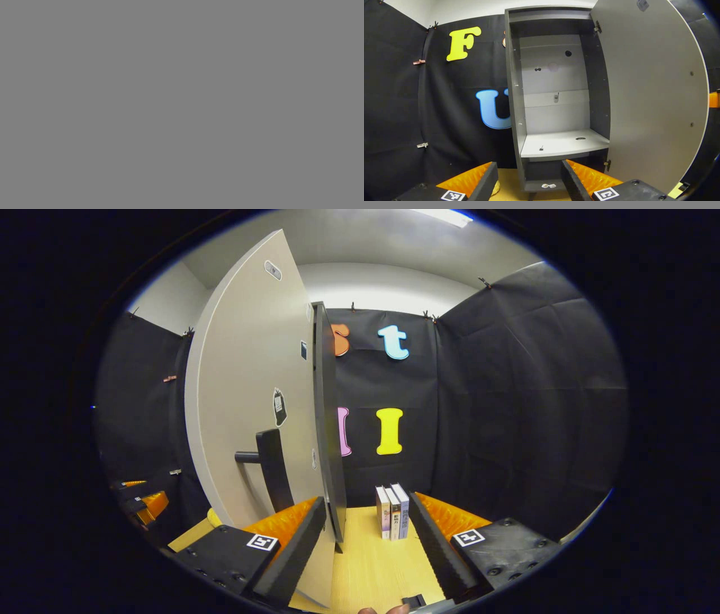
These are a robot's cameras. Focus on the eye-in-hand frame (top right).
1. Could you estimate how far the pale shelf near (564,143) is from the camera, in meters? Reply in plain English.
The distance from the camera to the pale shelf near (564,143) is 0.542m.
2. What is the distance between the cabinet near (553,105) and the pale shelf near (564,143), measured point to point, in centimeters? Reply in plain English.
Straight-line distance, the cabinet near (553,105) to the pale shelf near (564,143): 26.5cm.
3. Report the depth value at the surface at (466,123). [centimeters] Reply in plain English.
Measured from the camera, the surface at (466,123) is 84.8cm away.
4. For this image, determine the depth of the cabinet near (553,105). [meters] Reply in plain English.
Relative to the camera, the cabinet near (553,105) sits at a depth of 0.739m.
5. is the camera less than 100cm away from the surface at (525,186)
Yes
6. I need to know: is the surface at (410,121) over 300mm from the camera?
Yes
